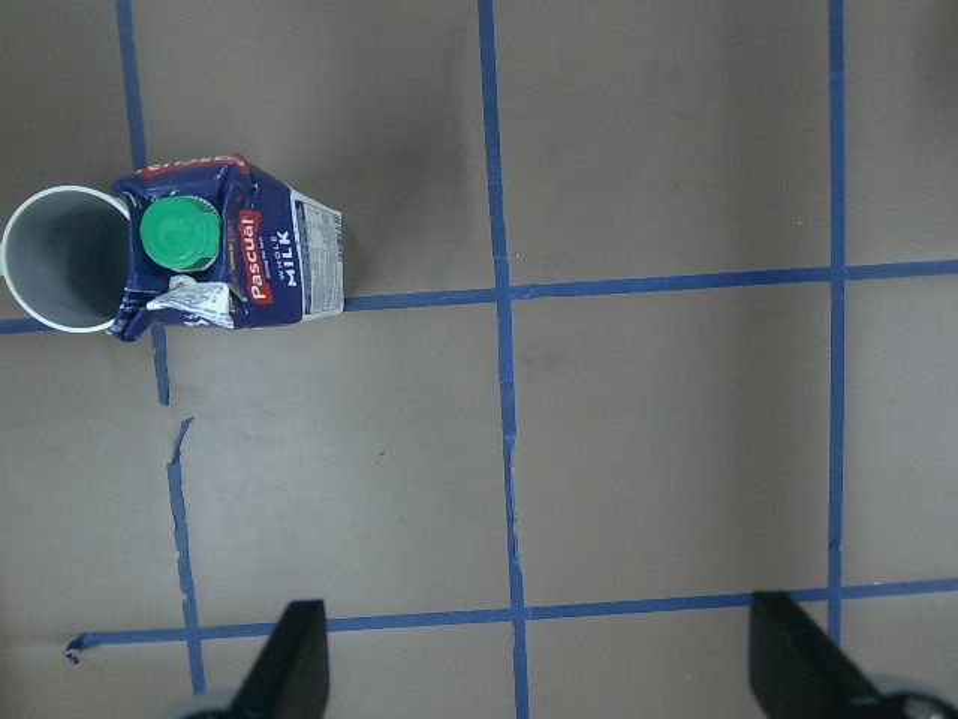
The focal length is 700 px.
### how should u move the fingers to reach the milk seen at (232, 249) (side, height, depth)
Measure in centimetres. A rough figure will do. Format: JSON Use signs: + is right and up and forward.
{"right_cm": -12, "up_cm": 9, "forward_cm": 15}

### What forward distance along the gripper's axis separates the fingertips from the cup seen at (60, 258), in centimetres? A rough figure will do. Format: JSON
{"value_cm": 29}

### To center the gripper's aim on the cup seen at (60, 258), which vertical direction in the camera picture? Format: JSON
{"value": "up"}

### left or right to line up w/ the cup seen at (60, 258)? Format: JSON
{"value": "left"}

